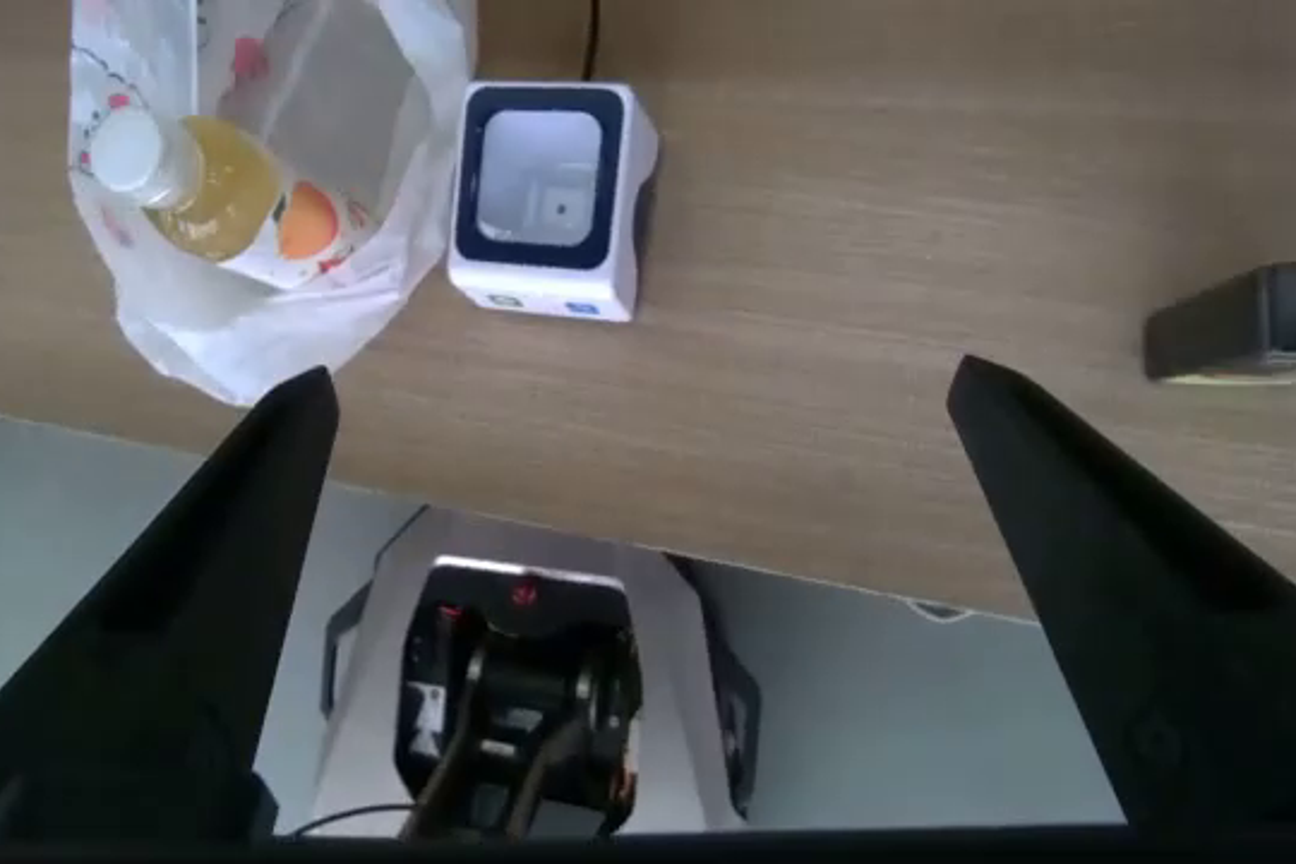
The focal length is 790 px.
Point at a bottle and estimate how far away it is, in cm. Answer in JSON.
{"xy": [241, 214], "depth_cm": 36.8}
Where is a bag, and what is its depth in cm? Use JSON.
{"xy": [332, 75], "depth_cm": 49.1}
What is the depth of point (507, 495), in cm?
45.3
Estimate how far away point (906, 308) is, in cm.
40.7
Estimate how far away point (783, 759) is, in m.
1.134
